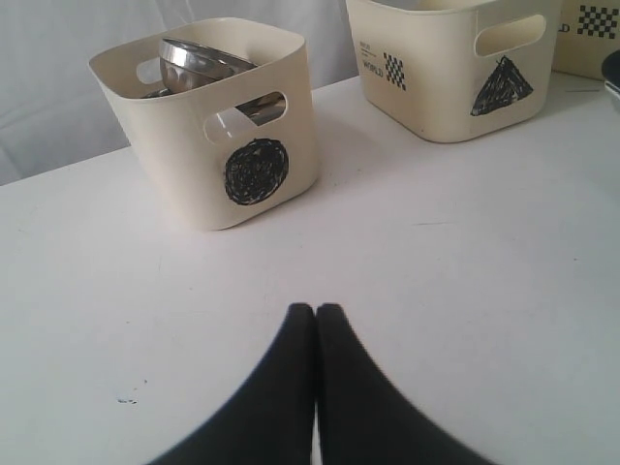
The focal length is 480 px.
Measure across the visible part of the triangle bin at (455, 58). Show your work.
Actual size ≈ 22.2 cm
Edges: (359, 71), (550, 71)
Size in pixels = 550 - 359 = 191 px
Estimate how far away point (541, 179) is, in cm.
44.3
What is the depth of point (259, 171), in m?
0.440
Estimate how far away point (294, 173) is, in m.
0.469
